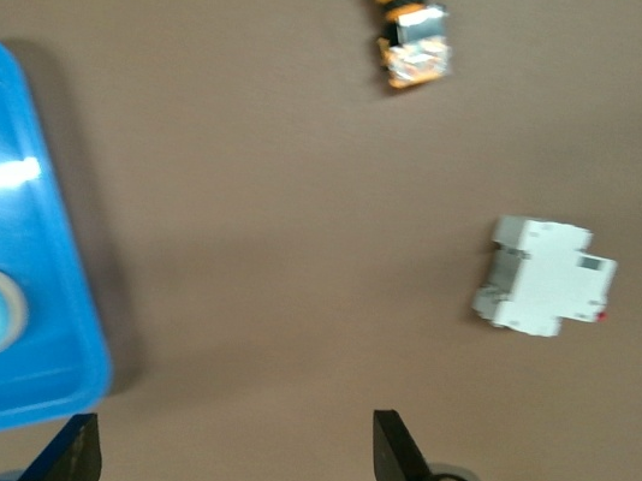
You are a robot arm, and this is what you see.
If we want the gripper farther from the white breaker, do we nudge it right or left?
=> Left.
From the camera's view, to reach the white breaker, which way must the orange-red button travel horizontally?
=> Right.
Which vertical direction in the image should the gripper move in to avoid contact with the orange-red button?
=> Down.
